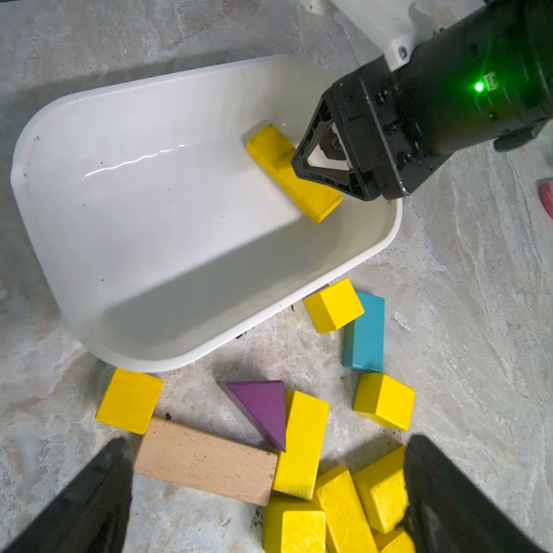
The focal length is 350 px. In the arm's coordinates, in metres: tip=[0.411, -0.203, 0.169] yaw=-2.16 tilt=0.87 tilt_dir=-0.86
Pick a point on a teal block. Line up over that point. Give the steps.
Teal block: pixel (365, 332)
Spot straight below the gripper: (199, 412)
Offset right in the picture: about 0.129 m
Offset up in the picture: about 0.055 m
Picture right, in the arm's axes = (cos(yaw), sin(yaw)) = (cos(-2.16), sin(-2.16)) = (-0.556, -0.831)
Picture up, in the arm's axes = (-sin(yaw), cos(yaw)) = (0.831, -0.556)
Move = offset right * picture right + offset up * picture up = 0.129 * (-0.556, -0.831) + 0.055 * (0.831, -0.556) = (-0.026, -0.138) m
Target = tip + move = (0.411, -0.203) + (-0.026, -0.138) = (0.385, -0.341) m
Distance to move = sqrt((-0.026)^2 + (-0.138)^2) = 0.140 m
Lined up before moving (within 0.02 m)? 0.140 >= 0.02, so no
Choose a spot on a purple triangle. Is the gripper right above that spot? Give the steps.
Purple triangle: pixel (262, 406)
Spot straight below the gripper: (199, 412)
Offset right in the picture: about 0.037 m
Offset up in the picture: about 0.004 m
Picture right, in the arm's axes = (cos(yaw), sin(yaw)) = (cos(-2.16), sin(-2.16)) = (-0.556, -0.831)
Picture up, in the arm's axes = (-sin(yaw), cos(yaw)) = (0.831, -0.556)
Move = offset right * picture right + offset up * picture up = 0.037 * (-0.556, -0.831) + 0.004 * (0.831, -0.556) = (-0.017, -0.033) m
Target = tip + move = (0.411, -0.203) + (-0.017, -0.033) = (0.394, -0.236) m
Distance to move = sqrt((-0.017)^2 + (-0.033)^2) = 0.037 m
Lined up (within 0.02 m)? 0.037 >= 0.02, so no
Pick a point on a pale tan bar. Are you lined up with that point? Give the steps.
Pale tan bar: pixel (203, 462)
Spot straight below the gripper: (199, 412)
Offset right in the picture: about 0.002 m
Offset up in the picture: about -0.026 m
Picture right, in the arm's axes = (cos(yaw), sin(yaw)) = (cos(-2.16), sin(-2.16)) = (-0.556, -0.831)
Picture up, in the arm's axes = (-sin(yaw), cos(yaw)) = (0.831, -0.556)
Move = offset right * picture right + offset up * picture up = 0.002 * (-0.556, -0.831) + (-0.026) * (0.831, -0.556) = (-0.023, 0.013) m
Target = tip + move = (0.411, -0.203) + (-0.023, 0.013) = (0.388, -0.190) m
Distance to move = sqrt((-0.023)^2 + 0.013^2) = 0.026 m
Lined up (within 0.02 m)? 0.026 >= 0.02, so no
